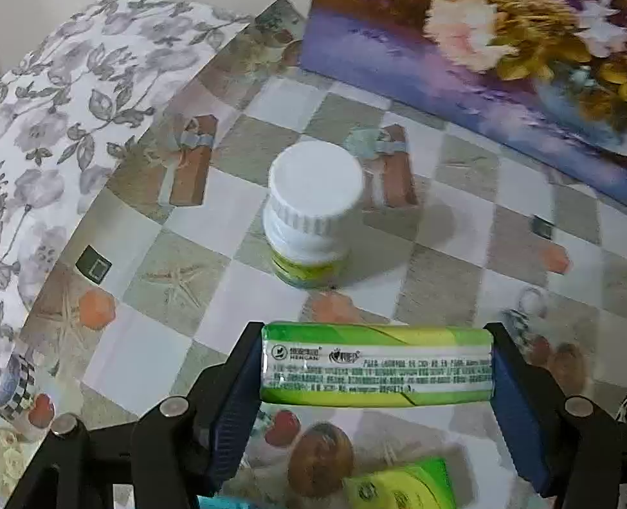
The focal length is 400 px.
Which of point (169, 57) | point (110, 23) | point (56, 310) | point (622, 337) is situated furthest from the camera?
point (110, 23)

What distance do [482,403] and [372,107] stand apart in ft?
0.951

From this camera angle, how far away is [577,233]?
1.045ft

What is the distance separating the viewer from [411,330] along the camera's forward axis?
0.104m

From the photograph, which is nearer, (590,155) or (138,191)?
(138,191)

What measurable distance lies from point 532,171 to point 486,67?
11.8cm

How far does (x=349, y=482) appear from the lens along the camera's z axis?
209mm

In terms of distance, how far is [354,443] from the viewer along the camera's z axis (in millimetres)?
240

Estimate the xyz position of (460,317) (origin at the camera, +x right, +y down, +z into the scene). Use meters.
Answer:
(0.110, 0.049, 0.281)

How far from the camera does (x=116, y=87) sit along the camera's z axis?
364mm

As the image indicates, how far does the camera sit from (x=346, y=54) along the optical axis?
35.7cm

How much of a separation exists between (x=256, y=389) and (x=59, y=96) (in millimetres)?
435

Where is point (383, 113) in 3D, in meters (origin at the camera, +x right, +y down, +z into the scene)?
(0.067, -0.139, 0.368)

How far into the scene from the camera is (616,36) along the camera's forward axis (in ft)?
0.761

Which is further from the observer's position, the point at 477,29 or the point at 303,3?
the point at 303,3

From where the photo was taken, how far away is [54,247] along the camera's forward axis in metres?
0.283

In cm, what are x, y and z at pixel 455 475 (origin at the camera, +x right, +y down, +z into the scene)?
(9.2, 15.5, 23.0)

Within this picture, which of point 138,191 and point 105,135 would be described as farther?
point 105,135

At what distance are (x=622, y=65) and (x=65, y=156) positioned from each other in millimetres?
534

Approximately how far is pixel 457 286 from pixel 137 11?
0.529m

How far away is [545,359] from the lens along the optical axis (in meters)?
0.266

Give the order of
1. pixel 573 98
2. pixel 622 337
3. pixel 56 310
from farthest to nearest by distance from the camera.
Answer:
pixel 573 98 > pixel 622 337 > pixel 56 310

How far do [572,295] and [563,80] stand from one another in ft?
0.664
